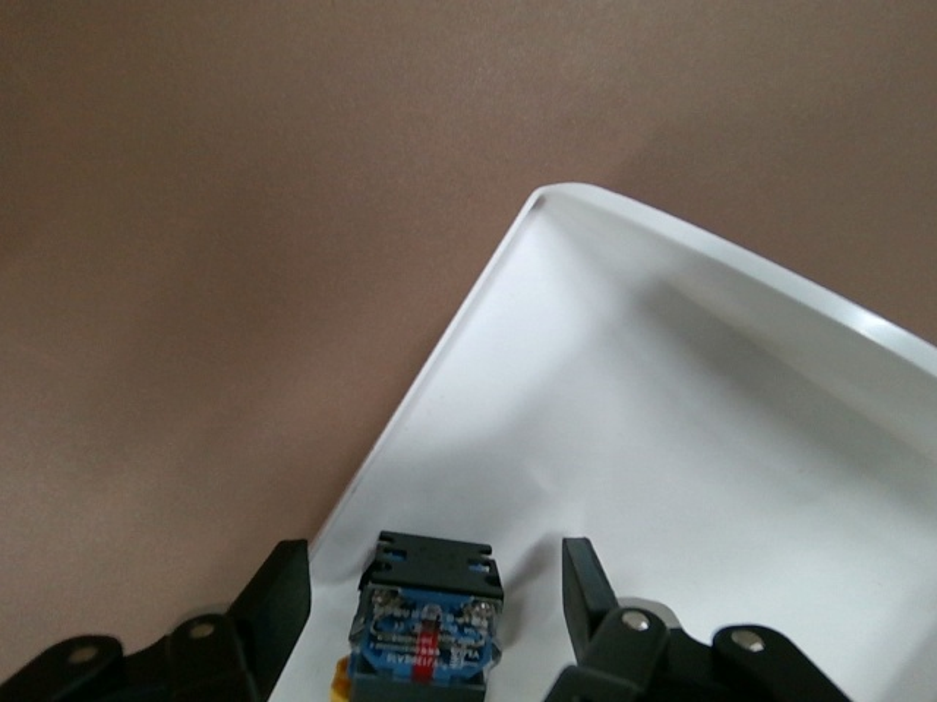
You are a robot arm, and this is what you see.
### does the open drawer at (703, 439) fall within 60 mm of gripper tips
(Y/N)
N

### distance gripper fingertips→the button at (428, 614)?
2.7 cm

